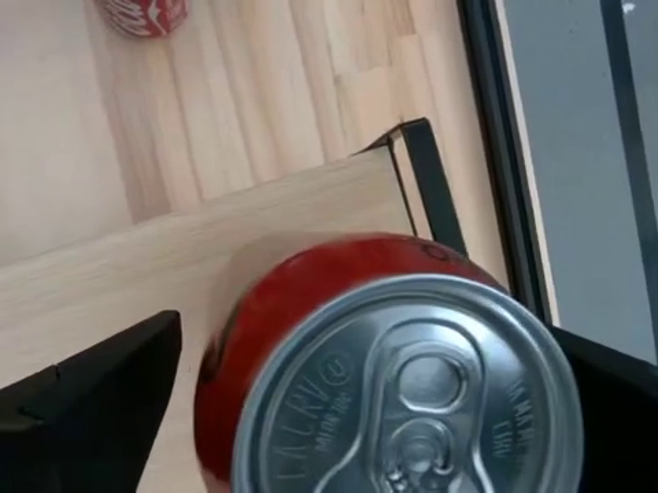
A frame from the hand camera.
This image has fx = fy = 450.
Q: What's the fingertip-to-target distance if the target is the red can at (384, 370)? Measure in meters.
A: 0.038 m.
